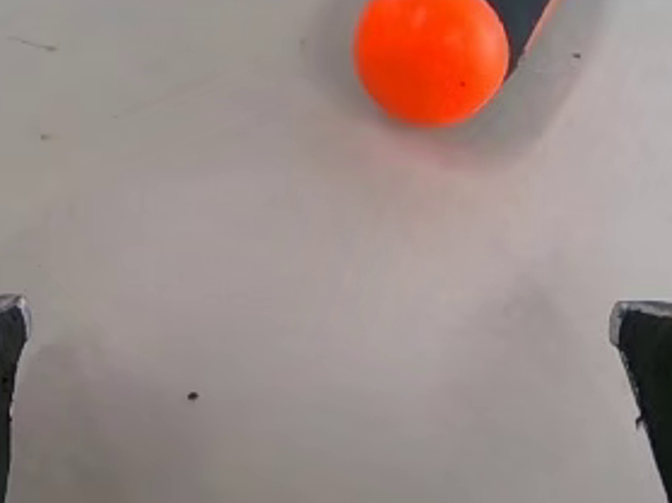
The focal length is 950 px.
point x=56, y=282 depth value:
12.8 cm.
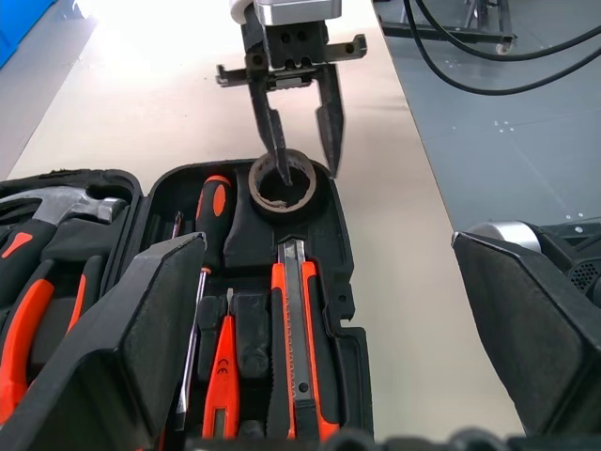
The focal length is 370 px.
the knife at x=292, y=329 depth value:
21.1 cm.
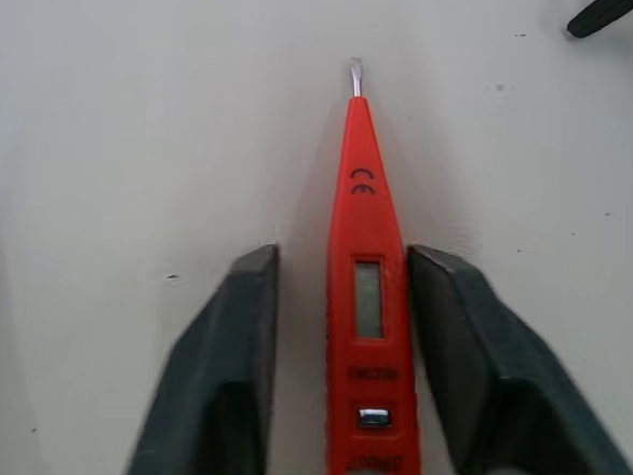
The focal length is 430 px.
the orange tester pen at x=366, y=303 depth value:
8.9 cm.
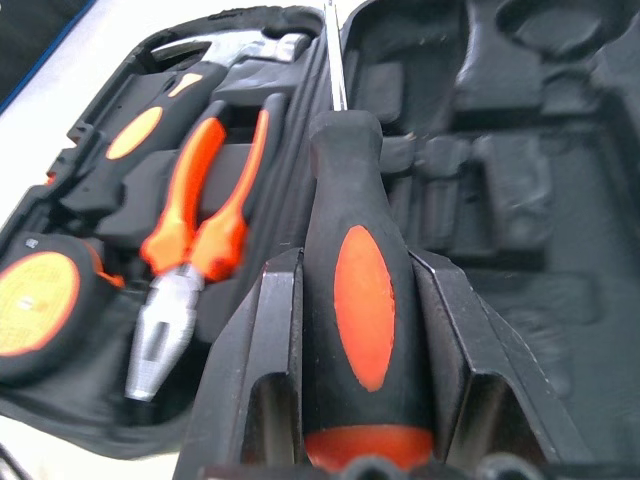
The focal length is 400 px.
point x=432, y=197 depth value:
14.8 cm.
